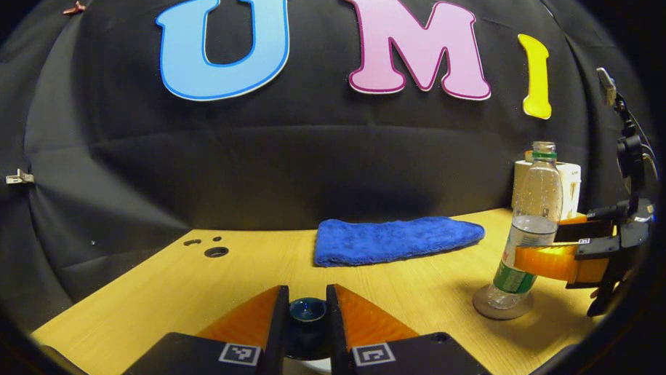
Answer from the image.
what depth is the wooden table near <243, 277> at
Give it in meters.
approximately 0.370 meters

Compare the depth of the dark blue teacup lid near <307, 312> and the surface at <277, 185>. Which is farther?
the surface at <277, 185>

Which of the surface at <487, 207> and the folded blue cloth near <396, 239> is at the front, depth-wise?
the folded blue cloth near <396, 239>

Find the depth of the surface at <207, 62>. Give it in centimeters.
approximately 35.9 centimeters

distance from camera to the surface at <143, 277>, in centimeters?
approximately 30.4 centimeters

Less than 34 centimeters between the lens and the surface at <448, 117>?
no

